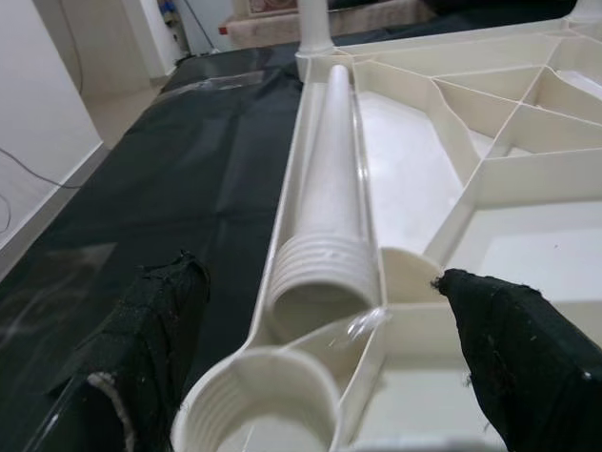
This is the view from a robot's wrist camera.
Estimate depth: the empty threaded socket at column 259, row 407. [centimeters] The camera is 14.3cm from the empty threaded socket at column 259, row 407.
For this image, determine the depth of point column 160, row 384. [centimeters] Somewhere near 7.1cm.
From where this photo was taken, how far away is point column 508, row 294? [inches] About 3.0in.
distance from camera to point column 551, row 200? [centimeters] Estimated at 23.3cm.
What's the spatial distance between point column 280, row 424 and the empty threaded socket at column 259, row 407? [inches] Approximately 0.4in.
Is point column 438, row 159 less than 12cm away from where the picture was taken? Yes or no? No.
